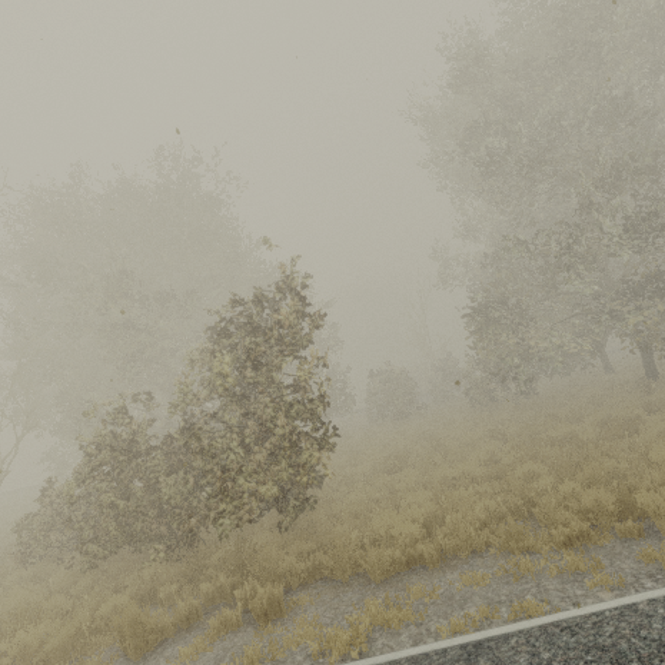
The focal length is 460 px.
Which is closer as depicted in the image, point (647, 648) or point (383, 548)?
point (647, 648)

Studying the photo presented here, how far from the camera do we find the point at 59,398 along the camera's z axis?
23.3 meters

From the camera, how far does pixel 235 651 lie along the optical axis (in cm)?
630

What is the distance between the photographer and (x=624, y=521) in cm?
680

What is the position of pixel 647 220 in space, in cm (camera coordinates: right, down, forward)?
(919, -331, 1303)

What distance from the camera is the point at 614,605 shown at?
197 inches

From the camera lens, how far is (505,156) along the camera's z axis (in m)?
14.8

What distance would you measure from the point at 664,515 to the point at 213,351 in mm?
7968

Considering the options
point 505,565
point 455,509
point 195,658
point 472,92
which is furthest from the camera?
point 472,92

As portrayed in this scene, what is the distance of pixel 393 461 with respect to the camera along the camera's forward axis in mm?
14628

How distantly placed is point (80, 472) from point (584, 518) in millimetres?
10316

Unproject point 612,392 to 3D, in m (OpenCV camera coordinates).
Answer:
(11.12, 2.28, 18.41)

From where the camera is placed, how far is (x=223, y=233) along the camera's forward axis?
21.8 m

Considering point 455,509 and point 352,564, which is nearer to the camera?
point 352,564

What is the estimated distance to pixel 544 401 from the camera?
70.0 feet

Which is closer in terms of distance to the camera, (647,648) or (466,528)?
(647,648)

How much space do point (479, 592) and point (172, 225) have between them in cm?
1899

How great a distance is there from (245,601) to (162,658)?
4.38 feet

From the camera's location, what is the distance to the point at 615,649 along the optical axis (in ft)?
14.0

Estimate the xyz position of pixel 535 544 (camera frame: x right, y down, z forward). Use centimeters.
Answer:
(301, 309, 713)

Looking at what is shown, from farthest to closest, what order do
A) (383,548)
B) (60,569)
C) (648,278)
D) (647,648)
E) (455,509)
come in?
(648,278) → (60,569) → (455,509) → (383,548) → (647,648)

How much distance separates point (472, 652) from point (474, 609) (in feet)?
3.89
